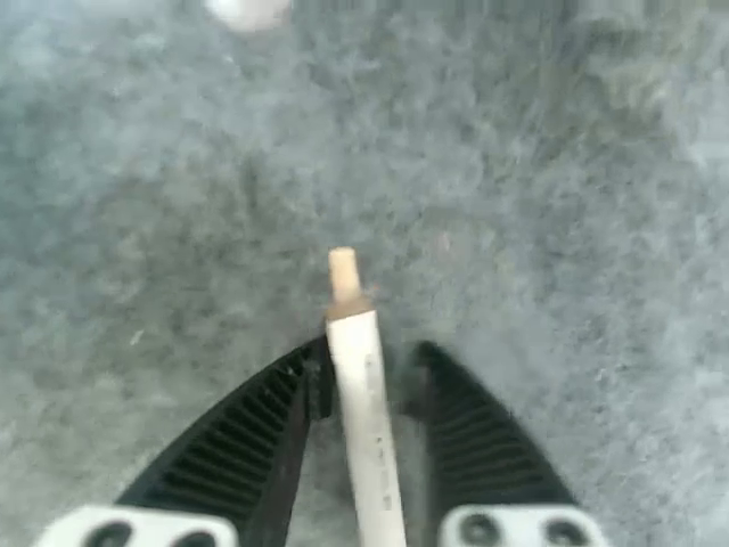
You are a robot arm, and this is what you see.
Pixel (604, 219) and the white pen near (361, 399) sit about 6.9 cm from each other.
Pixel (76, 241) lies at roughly 10.9 cm from the camera.
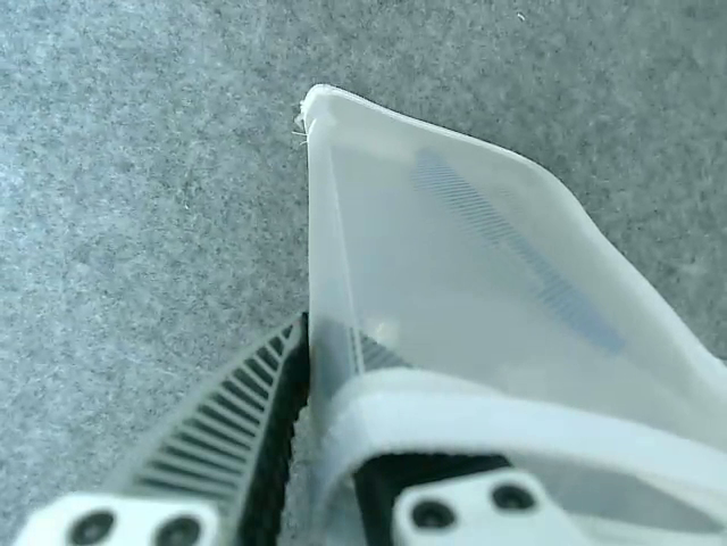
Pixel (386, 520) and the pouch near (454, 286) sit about 18.4 cm from each other.
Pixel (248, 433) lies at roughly 9.2 cm from the camera.
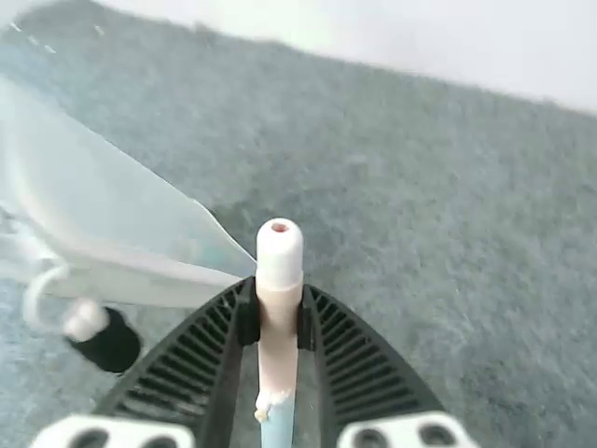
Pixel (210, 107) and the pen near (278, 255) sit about 38.1 cm from each other.
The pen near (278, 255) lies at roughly 11.5 cm from the camera.
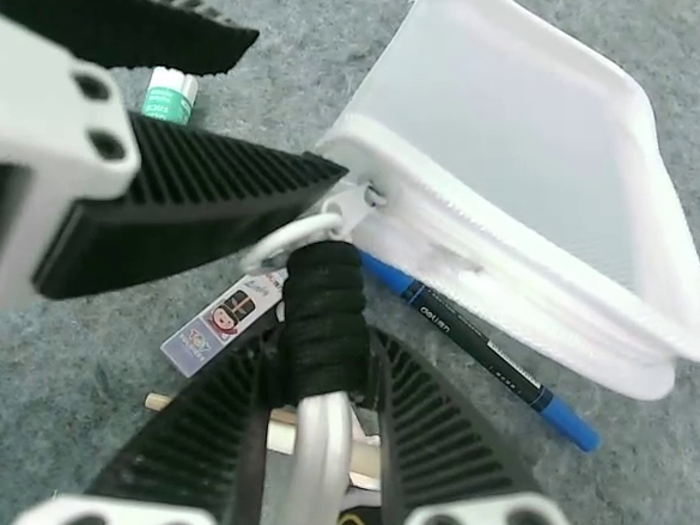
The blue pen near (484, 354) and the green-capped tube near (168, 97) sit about 18.0 cm from each other.
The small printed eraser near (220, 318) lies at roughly 21.8 cm from the camera.
